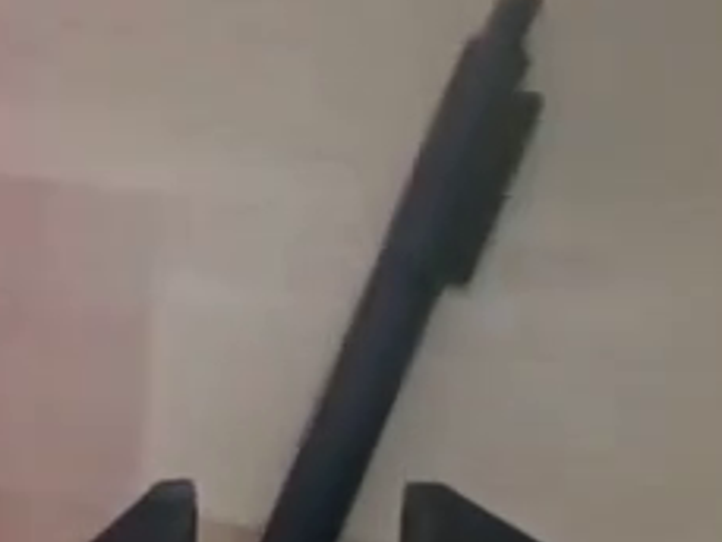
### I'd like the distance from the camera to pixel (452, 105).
around 15.8 centimeters

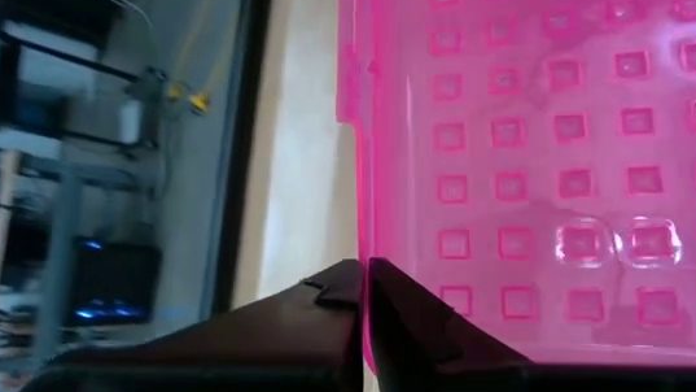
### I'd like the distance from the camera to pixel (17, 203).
around 246.9 centimeters

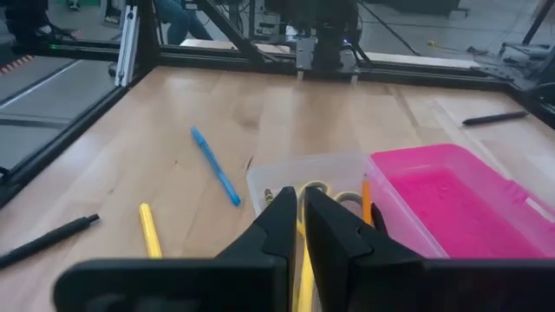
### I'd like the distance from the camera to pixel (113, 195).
around 29.3 centimeters

